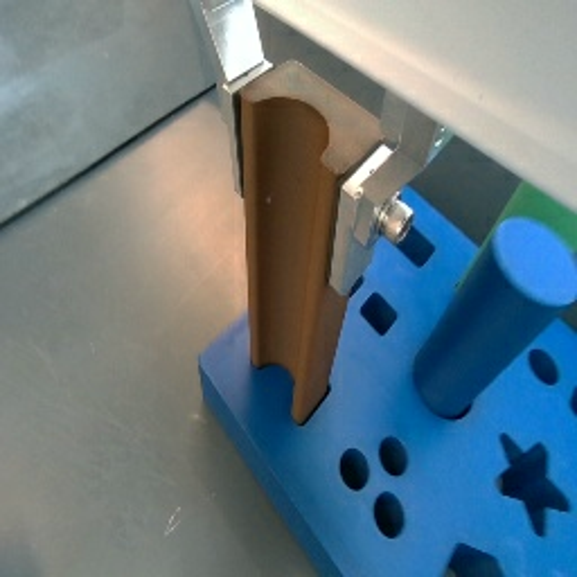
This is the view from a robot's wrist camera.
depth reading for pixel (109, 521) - 9.1 inches
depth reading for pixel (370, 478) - 8.3 inches
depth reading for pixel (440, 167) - 13.7 inches
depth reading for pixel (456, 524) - 8.0 inches
